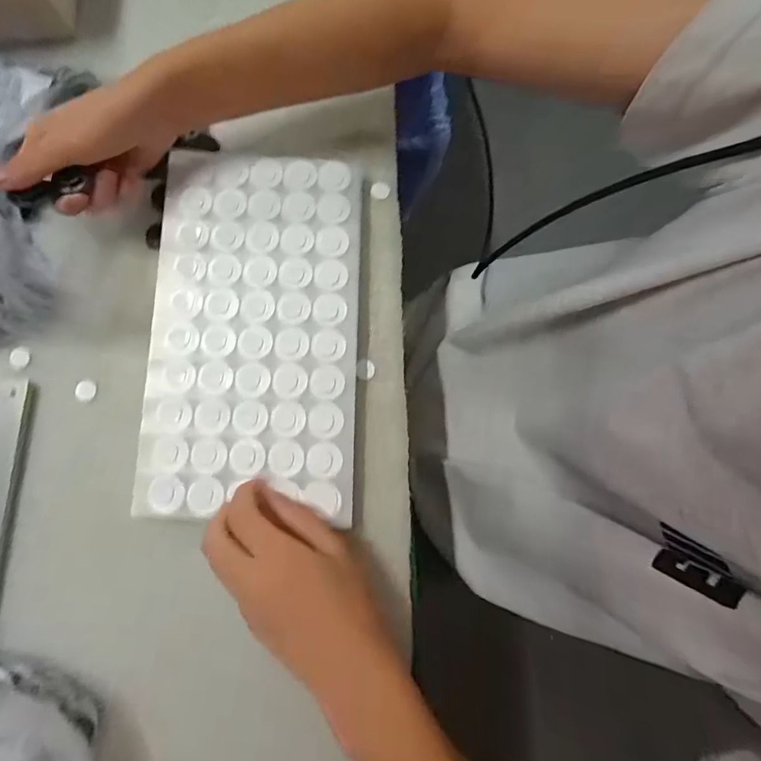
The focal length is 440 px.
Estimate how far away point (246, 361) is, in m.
0.342
